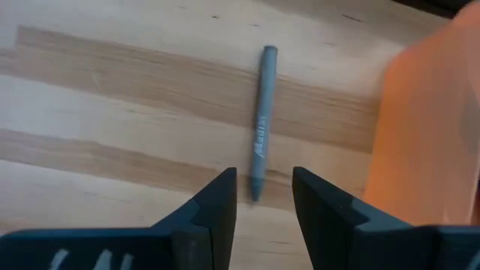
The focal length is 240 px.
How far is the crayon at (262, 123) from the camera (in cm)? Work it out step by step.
Physical size ≈ 9.1 cm
Endpoints: (256, 202), (269, 46)
Size in pixels = √((269 − 256)² + (202 − 46)²) = 157 px
Distance = focal length × physical size ÷ size in pixels = 240 × 9.1 ÷ 157 = 13.9 cm
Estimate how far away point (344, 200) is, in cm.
7.3
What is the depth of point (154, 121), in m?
0.135
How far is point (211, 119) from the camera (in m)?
0.139
